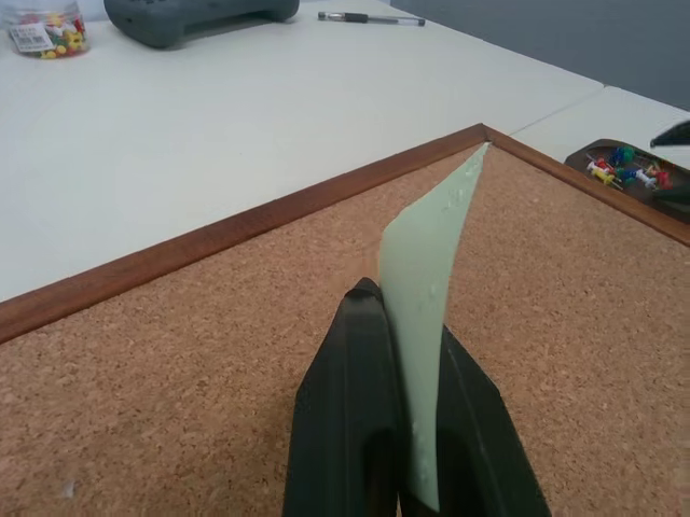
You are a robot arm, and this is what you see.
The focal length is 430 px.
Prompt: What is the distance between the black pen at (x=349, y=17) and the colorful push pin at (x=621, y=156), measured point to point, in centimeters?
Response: 39cm

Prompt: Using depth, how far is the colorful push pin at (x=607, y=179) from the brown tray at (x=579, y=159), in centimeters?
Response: 3cm

